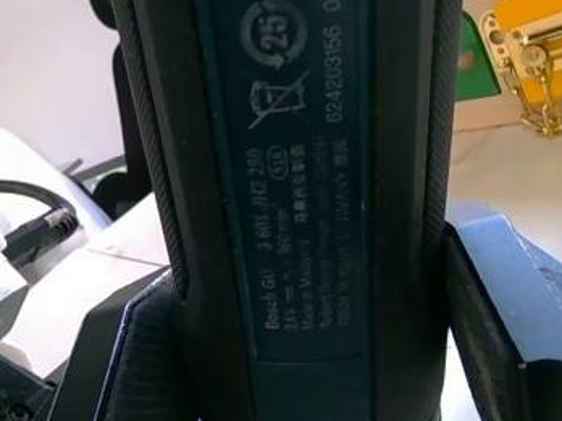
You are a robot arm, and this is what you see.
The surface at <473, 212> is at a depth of 7.9 centimeters.
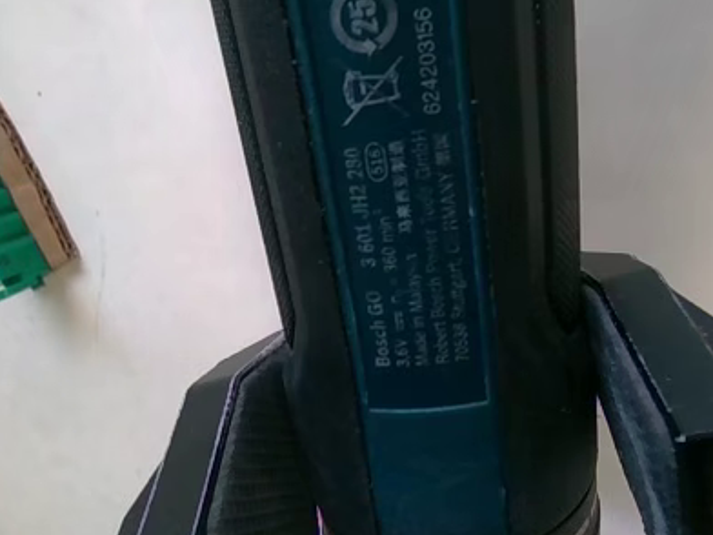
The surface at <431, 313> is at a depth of 6.8 centimeters.
